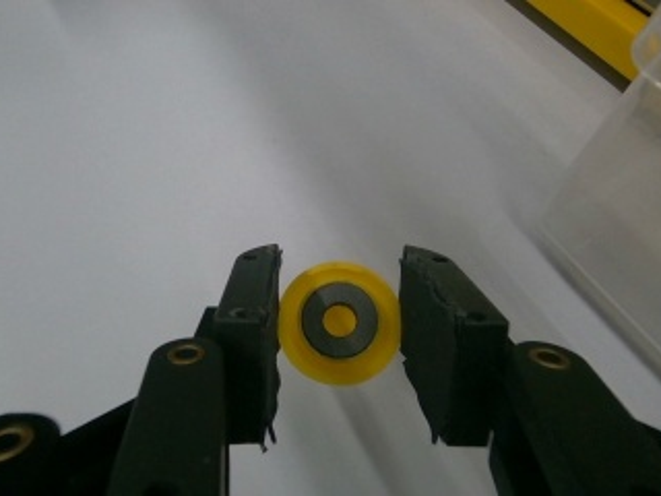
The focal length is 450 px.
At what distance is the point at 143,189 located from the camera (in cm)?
17.0

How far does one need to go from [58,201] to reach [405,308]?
0.15m

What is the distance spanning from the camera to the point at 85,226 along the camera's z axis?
0.16m

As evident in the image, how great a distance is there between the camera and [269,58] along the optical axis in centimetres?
19.9

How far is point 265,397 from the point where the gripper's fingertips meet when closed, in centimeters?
4.2

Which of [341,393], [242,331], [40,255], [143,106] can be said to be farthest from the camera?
[143,106]

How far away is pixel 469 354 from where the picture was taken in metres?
0.07

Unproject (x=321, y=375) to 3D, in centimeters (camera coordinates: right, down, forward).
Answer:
(-0.2, 2.4, 8.5)

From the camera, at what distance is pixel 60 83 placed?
19.5 centimetres

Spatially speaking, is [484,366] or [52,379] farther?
[52,379]

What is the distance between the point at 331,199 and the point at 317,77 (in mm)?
62

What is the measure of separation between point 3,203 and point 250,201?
0.330ft

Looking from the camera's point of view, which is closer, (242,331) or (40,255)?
(242,331)

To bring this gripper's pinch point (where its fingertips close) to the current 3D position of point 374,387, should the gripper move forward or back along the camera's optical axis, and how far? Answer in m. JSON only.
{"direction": "forward", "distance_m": 0.026}

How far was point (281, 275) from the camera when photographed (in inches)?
6.10

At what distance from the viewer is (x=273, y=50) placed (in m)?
0.20

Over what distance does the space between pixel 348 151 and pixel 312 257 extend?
47mm

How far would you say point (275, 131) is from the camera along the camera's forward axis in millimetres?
181

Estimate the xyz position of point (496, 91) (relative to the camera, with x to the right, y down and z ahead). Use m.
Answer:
(0.068, -0.064, 0.189)

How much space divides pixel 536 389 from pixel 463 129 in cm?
13.7

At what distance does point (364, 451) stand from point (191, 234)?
0.09 m

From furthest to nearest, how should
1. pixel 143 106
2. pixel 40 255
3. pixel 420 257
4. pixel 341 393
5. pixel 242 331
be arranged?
1. pixel 143 106
2. pixel 40 255
3. pixel 341 393
4. pixel 420 257
5. pixel 242 331

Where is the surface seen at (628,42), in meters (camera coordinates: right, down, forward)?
(0.108, -0.075, 0.172)

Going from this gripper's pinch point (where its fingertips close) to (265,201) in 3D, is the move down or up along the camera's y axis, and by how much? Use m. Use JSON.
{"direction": "up", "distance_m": 0.026}

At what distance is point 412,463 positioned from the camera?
130 millimetres

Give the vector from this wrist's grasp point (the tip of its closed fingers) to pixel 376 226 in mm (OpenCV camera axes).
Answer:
(17, -16, 50)
